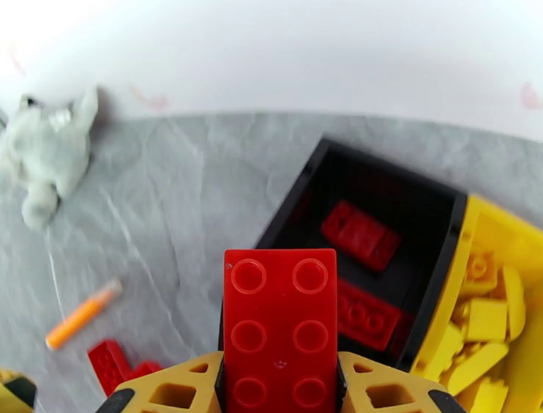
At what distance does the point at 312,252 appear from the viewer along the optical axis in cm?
8.2

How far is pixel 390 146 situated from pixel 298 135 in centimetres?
10.2

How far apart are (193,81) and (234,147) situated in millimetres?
97

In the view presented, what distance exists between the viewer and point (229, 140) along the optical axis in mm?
348

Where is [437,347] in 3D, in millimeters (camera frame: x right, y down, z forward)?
(95, 81, 144)

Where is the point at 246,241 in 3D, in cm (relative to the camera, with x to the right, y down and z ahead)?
(-2.3, 3.2, 28.5)

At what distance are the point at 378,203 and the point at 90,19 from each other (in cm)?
36.9

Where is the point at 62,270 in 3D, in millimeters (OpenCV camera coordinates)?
(-258, 77, 306)

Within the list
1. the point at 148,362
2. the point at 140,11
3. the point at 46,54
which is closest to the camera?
the point at 148,362

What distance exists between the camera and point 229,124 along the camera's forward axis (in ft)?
1.186

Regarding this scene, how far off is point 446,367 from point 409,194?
0.134m

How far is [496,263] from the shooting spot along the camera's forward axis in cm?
20.4

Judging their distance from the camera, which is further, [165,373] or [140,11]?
[140,11]

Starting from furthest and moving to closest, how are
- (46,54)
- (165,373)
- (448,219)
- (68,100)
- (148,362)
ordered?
(68,100)
(46,54)
(148,362)
(448,219)
(165,373)

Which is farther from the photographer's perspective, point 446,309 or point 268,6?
point 268,6

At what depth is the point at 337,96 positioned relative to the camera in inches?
12.65

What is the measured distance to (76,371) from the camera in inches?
9.55

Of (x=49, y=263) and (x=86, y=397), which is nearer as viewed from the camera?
(x=86, y=397)

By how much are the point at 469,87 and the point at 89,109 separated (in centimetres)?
45.2

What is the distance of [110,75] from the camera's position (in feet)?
1.098

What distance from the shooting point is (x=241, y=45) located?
0.284 metres

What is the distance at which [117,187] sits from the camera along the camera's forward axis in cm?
34.9

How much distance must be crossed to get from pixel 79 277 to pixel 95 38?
285mm
